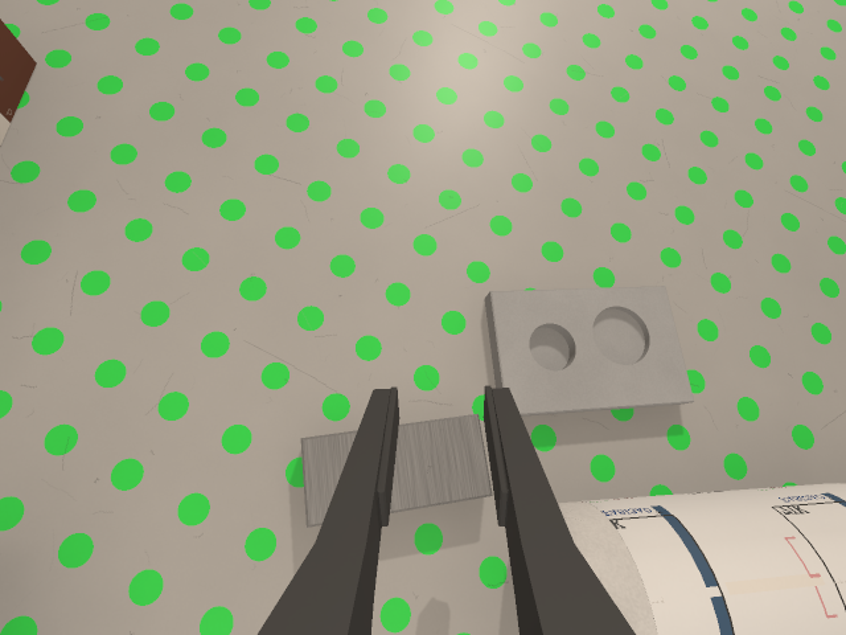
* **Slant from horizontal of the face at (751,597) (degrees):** 12 deg
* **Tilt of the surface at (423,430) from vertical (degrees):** 89 deg
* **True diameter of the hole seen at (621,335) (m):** 0.024 m
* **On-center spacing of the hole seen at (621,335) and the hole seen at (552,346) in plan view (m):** 0.030 m
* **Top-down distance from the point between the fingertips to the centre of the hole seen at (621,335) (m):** 0.085 m
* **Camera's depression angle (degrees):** 71 deg
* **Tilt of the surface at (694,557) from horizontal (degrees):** 32 deg
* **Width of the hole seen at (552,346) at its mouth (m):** 0.019 m
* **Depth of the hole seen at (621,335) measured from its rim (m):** 0.003 m
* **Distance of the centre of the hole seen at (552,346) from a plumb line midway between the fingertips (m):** 0.056 m
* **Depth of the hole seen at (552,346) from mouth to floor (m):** 0.006 m
